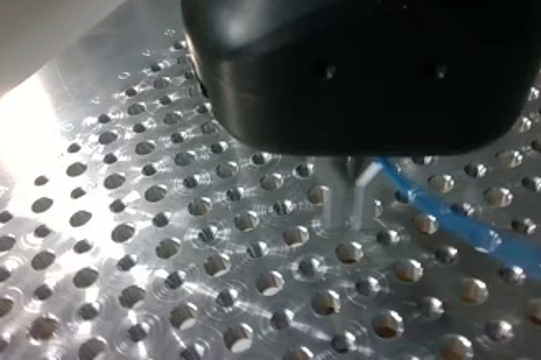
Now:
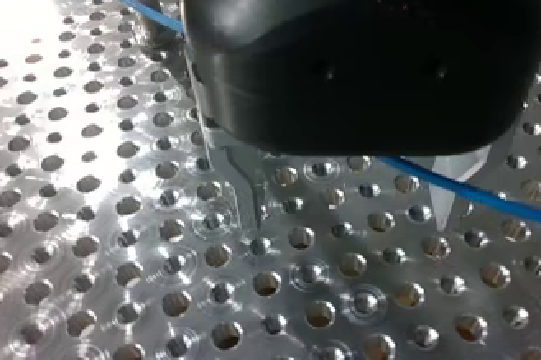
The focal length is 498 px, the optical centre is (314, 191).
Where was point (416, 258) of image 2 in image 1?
out of view
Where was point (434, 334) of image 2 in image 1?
out of view
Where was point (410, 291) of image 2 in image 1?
out of view
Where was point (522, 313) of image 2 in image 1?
out of view
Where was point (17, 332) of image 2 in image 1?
out of view
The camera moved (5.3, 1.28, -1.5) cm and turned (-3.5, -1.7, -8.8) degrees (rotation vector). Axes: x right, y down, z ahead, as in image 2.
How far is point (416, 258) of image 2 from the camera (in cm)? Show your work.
Match in image 1: out of view, so can't triangulate
Depth by eye ≈ 16.4 cm
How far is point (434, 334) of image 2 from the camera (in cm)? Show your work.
Match in image 1: out of view, so can't triangulate
Depth by eye ≈ 14.8 cm
